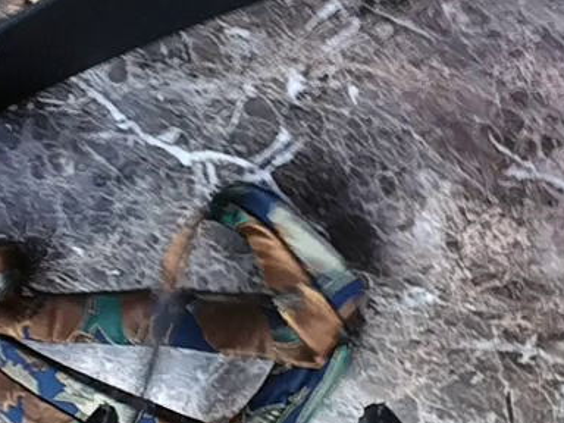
What's the camera depth reading for the point at 445,124? In centimeters, please. Answer: 22.4
What's the camera depth reading for the point at 52,168? In centimeters, please. Answer: 29.7
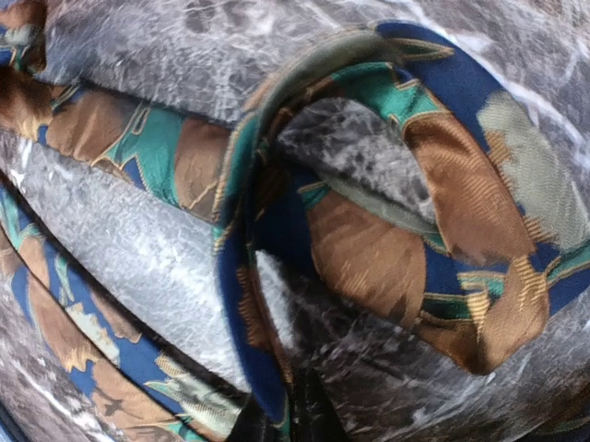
What's the camera depth reading for the point at 102,123? In centimeters, please. Answer: 10.4
What's the camera depth reading for the point at 444,58? In centimeters, please. Answer: 8.0
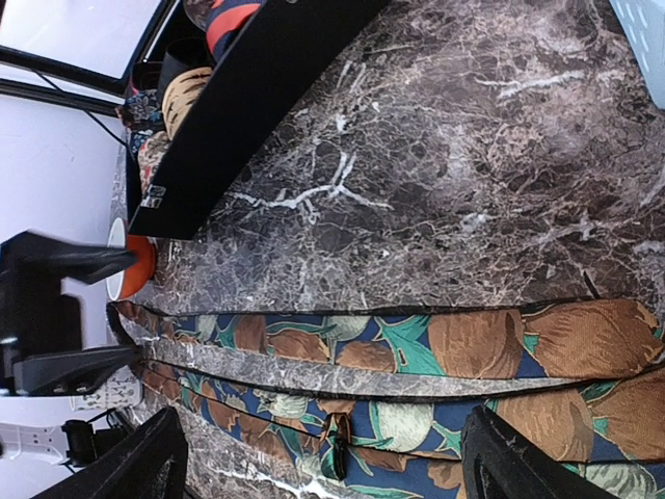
What's the camera depth reading for the point at 319,443? In centimeters, please. Answer: 21.1
What's the camera depth reading for the point at 488,31? In centimeters, please. Answer: 16.2
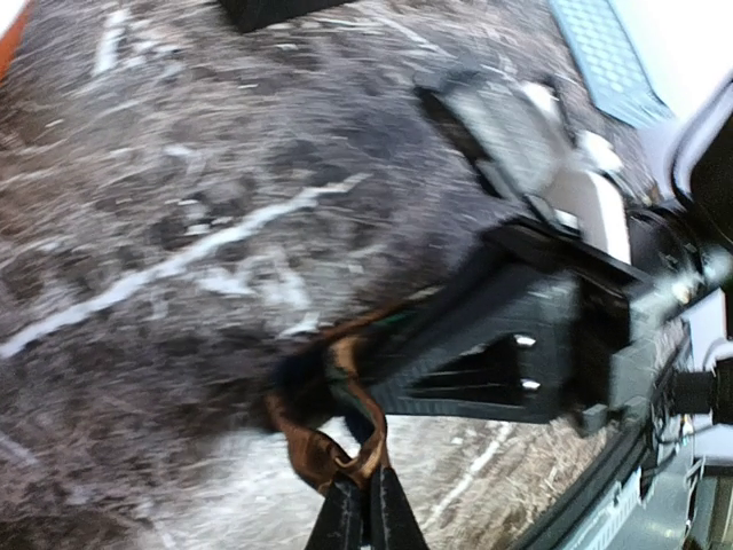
What's the camera depth reading for the point at 107,276? In centimeters, please. Answer: 12.1
What's the camera depth reading for the point at 391,133? In centimeters, please. Answer: 19.9
